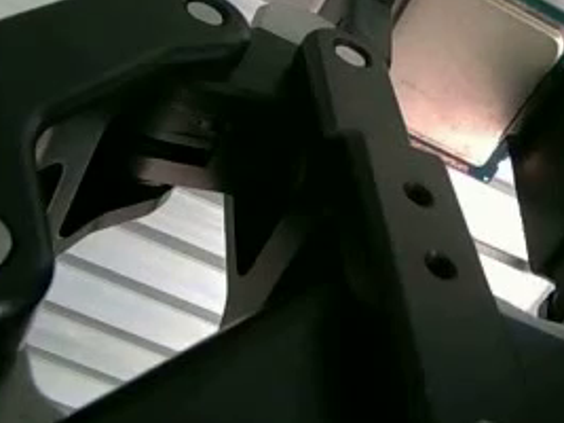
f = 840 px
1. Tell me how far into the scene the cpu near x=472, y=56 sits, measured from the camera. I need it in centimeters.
14.4 cm.
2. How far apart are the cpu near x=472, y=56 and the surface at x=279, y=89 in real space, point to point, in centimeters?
5.0 cm.
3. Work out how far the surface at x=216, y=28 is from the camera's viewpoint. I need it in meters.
0.106 m.
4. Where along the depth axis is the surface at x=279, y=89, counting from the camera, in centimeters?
10.8 cm.
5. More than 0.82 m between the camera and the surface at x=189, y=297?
No.
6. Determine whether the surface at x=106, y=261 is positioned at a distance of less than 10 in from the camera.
No.
